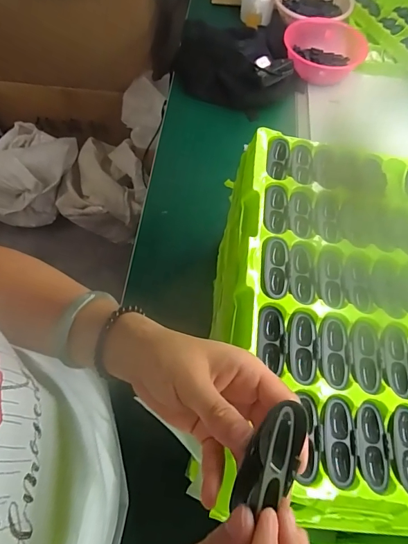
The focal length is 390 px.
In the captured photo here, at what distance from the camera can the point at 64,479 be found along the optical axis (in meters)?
0.27

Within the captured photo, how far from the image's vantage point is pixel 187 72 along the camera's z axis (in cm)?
89.0

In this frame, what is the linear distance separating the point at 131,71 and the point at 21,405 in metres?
1.28

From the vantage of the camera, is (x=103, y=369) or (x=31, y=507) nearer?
(x=31, y=507)

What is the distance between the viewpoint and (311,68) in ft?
2.72

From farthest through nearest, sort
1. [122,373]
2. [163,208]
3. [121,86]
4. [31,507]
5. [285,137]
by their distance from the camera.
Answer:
1. [121,86]
2. [163,208]
3. [285,137]
4. [122,373]
5. [31,507]

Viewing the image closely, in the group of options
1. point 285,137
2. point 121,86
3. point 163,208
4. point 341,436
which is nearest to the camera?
point 341,436

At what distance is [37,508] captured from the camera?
0.23m

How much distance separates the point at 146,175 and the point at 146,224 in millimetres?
582

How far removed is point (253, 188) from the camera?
16.63 inches

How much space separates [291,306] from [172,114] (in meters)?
0.53

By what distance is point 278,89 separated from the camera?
82.9 centimetres

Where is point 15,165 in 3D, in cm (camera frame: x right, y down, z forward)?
(-62.0, -36.1, 129.3)

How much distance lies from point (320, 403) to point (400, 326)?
0.12 meters

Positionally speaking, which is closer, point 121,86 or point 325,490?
point 325,490

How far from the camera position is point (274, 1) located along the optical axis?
3.022ft

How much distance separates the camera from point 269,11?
94.8 cm

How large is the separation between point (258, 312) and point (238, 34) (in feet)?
2.35

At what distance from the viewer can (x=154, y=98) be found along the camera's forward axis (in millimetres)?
1229

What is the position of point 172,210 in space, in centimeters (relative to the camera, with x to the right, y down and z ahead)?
(-5.6, -12.1, 72.4)

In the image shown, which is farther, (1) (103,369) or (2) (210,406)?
(1) (103,369)

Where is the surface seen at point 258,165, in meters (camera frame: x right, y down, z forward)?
(0.065, -0.125, 0.437)

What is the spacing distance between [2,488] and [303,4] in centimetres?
120.9
